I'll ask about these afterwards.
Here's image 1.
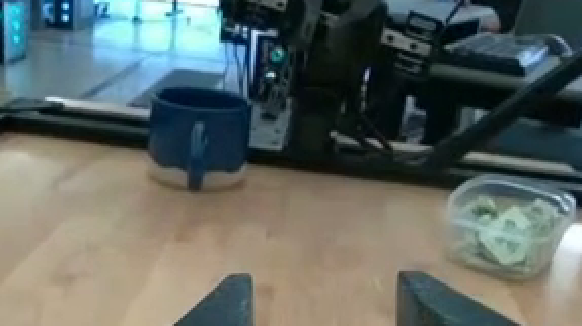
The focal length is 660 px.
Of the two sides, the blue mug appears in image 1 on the left.
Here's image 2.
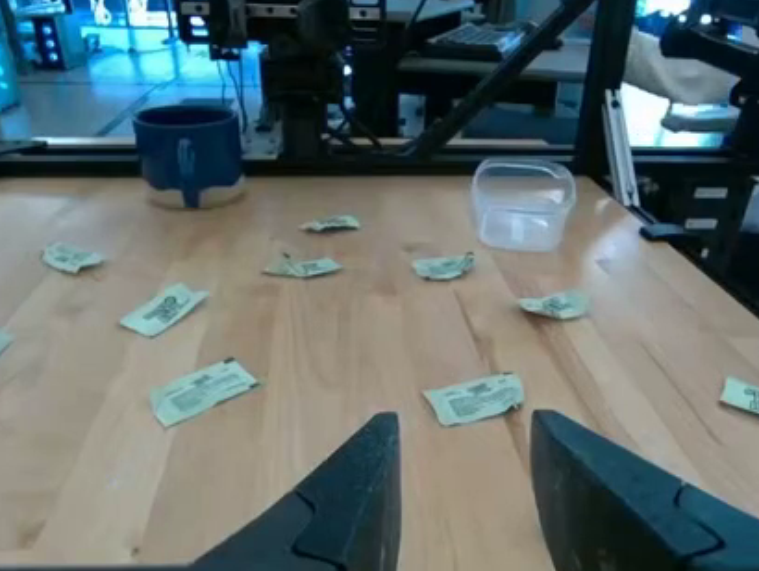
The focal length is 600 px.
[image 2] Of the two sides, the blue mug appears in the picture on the left.
